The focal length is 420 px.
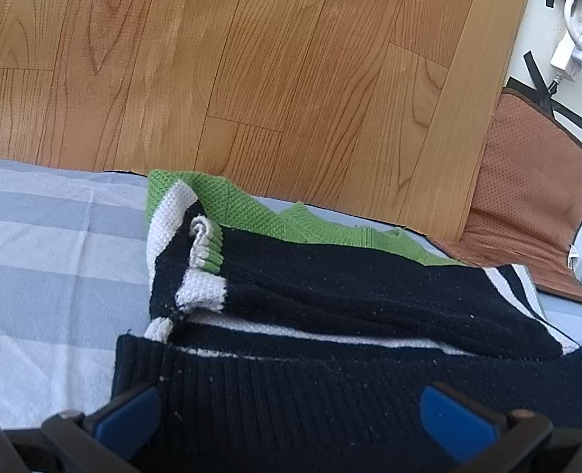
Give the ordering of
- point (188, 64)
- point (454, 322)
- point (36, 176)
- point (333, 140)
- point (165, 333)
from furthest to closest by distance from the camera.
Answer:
point (333, 140) > point (188, 64) > point (36, 176) > point (454, 322) > point (165, 333)

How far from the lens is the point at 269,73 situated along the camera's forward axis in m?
0.445

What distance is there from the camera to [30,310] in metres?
0.192

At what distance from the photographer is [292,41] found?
436 mm

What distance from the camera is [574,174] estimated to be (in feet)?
2.026

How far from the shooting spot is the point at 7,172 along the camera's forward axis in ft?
1.145

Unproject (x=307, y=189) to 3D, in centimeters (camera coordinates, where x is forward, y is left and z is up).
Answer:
(51.1, -2.0, 5.8)

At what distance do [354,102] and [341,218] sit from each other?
0.141 m

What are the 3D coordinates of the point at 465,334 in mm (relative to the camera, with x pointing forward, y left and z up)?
(261, -118, -63)

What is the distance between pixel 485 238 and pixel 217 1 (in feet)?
1.580

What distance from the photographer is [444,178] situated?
1.784ft

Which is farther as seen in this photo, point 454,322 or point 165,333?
point 454,322

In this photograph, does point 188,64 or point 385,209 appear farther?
point 385,209

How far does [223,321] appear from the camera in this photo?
22.6 centimetres

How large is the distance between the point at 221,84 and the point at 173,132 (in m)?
0.073

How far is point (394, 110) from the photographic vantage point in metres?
0.498

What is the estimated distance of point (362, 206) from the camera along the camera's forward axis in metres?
0.538

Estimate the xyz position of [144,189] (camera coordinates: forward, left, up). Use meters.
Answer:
(0.404, 0.146, 0.050)

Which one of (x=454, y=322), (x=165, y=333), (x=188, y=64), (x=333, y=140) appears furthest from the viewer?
(x=333, y=140)

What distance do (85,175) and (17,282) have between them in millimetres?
215

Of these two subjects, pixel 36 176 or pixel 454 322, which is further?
pixel 36 176

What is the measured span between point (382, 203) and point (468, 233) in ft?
0.480
